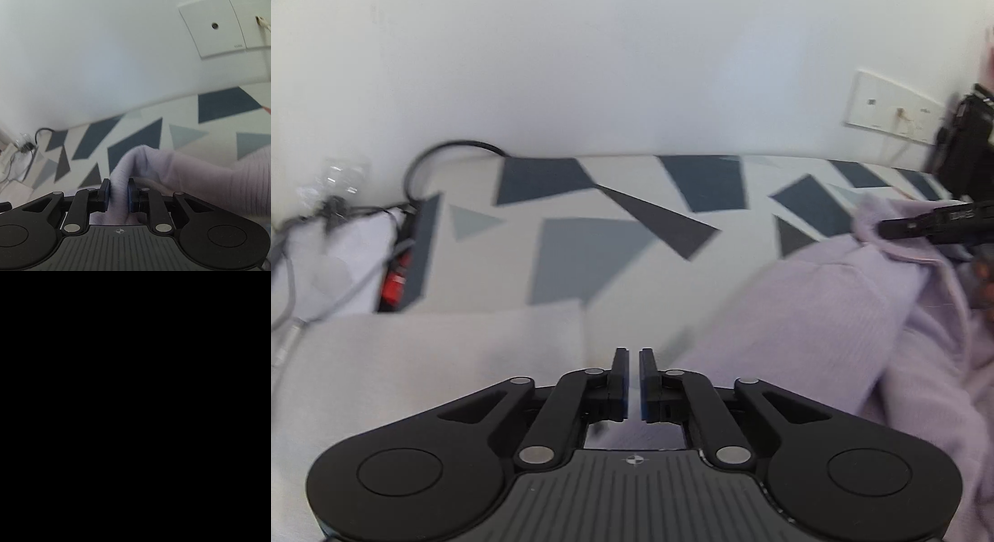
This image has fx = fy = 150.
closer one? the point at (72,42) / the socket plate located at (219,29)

the socket plate located at (219,29)

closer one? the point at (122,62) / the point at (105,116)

the point at (122,62)

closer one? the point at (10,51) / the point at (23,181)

the point at (10,51)

